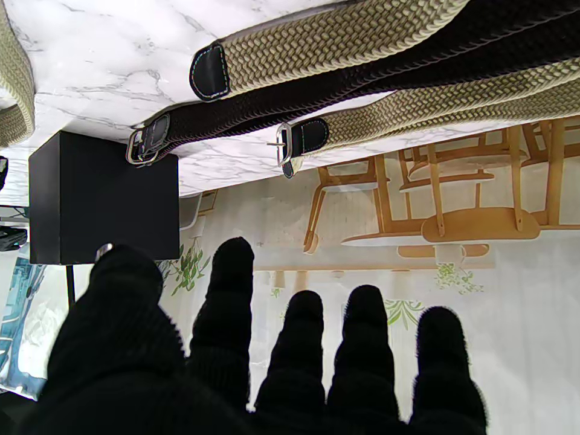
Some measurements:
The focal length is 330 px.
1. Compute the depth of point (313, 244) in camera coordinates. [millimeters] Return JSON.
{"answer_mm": 718}
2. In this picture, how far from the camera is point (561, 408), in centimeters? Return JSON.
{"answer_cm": 48.3}
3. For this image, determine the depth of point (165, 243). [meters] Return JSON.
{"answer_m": 0.437}
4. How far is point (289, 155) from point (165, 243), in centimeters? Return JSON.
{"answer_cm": 20.9}
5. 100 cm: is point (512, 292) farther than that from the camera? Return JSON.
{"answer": false}
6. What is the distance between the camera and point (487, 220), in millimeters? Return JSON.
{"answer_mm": 577}
